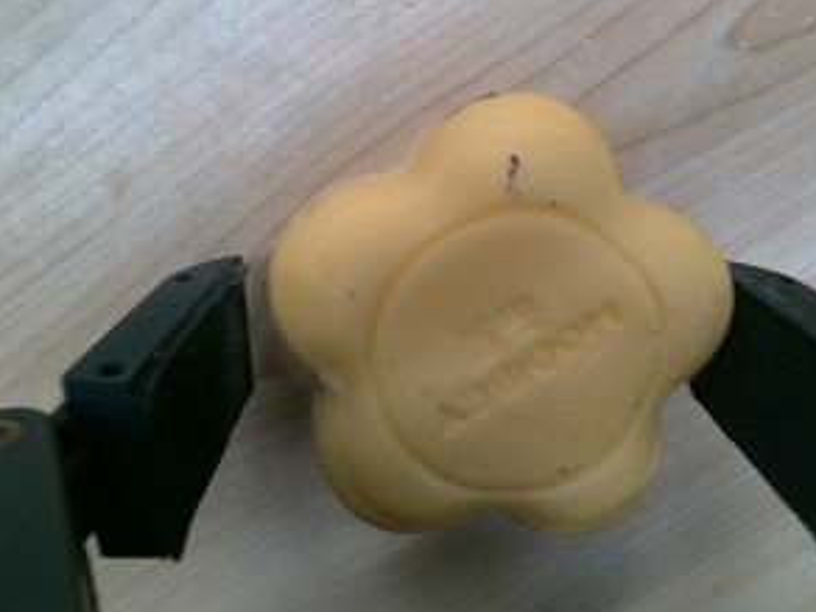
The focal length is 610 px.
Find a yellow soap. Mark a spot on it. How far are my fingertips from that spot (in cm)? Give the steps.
Where the fingertips would meet: at (465, 296), depth: about 11.2 cm
Yellow soap: at (504, 297), depth: about 6.7 cm
Ahead = object depth - fingertip depth = 6.7 - 11.2 = -4.5 cm
Right of the fingertips: about 0.0 cm
Down from the fingertips: about -0.1 cm
Total distance = sqrt(ahead^2 + right^2 + down^2) = sqrt((-4.5)^2 + 0.0^2 + (-0.1)^2) = 4.5 cm
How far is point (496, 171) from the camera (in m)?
0.065
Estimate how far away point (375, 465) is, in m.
0.069
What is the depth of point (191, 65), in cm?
9.9
